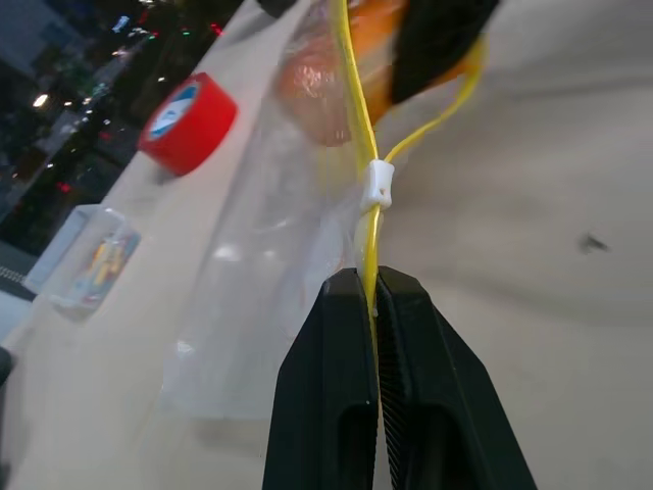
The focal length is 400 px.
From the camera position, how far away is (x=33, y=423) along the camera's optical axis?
328 millimetres

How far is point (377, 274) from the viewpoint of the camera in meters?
0.087

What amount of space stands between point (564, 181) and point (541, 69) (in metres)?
0.069

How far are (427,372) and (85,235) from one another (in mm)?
484

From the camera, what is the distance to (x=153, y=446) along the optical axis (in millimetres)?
216

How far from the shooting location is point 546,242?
146mm

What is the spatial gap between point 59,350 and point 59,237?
0.128 meters

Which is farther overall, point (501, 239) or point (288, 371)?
point (501, 239)

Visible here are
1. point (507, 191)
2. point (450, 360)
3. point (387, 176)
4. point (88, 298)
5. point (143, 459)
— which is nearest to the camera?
point (450, 360)

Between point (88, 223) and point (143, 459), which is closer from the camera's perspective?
point (143, 459)

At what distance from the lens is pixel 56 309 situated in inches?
17.25

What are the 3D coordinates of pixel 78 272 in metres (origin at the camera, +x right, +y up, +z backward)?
(-0.266, -0.022, -0.429)

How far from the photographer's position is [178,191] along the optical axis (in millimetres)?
407

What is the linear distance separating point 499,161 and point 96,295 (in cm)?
36.2

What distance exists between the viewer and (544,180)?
0.521 feet

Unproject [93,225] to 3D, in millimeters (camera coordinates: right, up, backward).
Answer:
(-259, 29, -445)

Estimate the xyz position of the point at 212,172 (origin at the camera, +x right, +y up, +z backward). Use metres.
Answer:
(-0.107, 0.075, -0.380)

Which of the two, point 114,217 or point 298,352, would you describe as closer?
point 298,352

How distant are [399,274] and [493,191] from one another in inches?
4.14

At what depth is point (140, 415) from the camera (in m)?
0.238

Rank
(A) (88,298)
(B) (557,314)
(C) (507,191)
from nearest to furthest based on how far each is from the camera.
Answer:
1. (B) (557,314)
2. (C) (507,191)
3. (A) (88,298)

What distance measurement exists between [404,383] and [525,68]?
7.53 inches

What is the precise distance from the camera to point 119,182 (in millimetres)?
556
